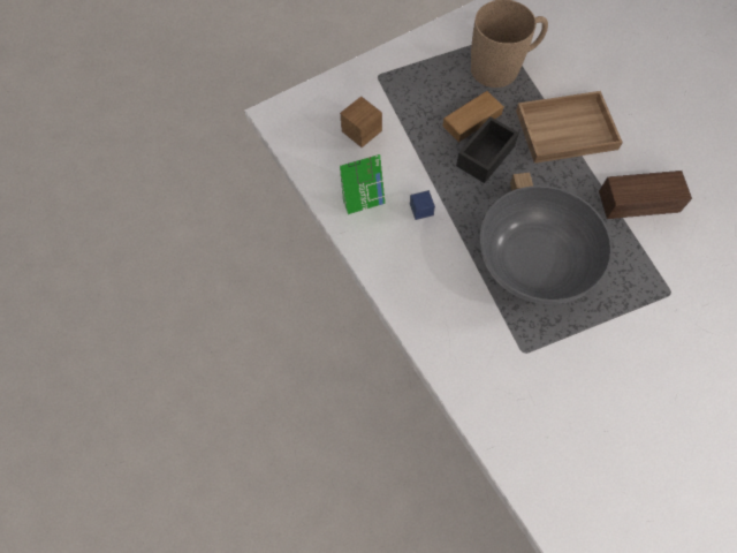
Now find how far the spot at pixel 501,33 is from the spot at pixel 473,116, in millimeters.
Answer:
174
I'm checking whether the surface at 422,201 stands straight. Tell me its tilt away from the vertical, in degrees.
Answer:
90
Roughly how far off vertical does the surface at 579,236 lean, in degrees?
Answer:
45
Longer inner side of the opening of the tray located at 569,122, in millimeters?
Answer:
133
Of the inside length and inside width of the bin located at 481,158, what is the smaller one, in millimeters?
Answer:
44
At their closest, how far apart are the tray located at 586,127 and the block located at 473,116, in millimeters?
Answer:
26
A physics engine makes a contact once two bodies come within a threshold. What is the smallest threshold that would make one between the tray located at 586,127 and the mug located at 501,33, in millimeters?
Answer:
52
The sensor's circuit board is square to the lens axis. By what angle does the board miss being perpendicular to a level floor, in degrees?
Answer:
65
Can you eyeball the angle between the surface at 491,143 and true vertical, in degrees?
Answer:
89
